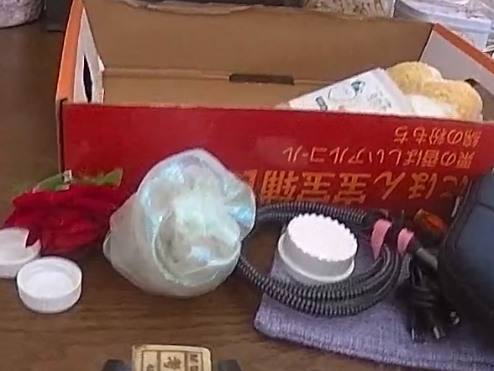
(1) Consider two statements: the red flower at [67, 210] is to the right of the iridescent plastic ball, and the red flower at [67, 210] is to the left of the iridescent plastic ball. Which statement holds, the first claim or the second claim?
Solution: The second claim
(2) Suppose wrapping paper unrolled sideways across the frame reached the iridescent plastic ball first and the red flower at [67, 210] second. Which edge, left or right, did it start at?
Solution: Right
